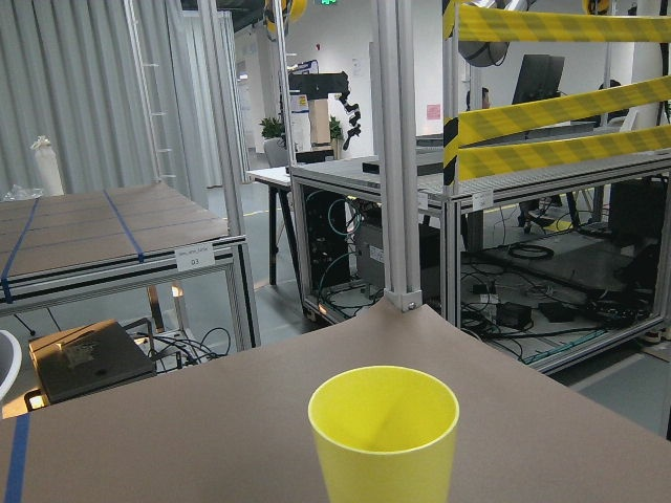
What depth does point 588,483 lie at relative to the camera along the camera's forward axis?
12.48 inches

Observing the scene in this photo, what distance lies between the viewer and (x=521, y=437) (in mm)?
366

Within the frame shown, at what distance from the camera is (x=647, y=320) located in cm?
203.2

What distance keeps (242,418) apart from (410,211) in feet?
0.964

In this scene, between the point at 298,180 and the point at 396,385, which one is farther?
the point at 298,180

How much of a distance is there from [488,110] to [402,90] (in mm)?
940

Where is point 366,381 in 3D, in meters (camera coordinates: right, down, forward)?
(0.018, 0.077, 0.290)

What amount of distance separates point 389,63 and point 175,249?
2.212 ft

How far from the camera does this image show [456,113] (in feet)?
4.346

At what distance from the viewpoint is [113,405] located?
443 millimetres

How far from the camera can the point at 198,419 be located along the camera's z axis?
16.42 inches

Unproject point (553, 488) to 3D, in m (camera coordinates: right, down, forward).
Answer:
(0.142, 0.153, 0.316)

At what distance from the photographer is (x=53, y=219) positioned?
4.794 feet

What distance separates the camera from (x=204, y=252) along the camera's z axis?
1.064m

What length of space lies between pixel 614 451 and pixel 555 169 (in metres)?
1.416

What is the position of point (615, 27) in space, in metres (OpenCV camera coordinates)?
(0.894, -0.721, 1.543)

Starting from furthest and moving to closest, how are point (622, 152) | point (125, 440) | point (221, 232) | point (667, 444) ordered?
point (622, 152), point (221, 232), point (125, 440), point (667, 444)

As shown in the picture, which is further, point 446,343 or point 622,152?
point 622,152

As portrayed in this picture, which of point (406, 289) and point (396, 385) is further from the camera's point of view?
point (406, 289)

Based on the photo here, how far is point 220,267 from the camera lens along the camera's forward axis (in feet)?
3.577

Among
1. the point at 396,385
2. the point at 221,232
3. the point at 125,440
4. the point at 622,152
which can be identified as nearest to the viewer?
the point at 396,385

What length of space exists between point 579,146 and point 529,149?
0.219 metres

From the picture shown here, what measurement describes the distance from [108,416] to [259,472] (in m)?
0.164
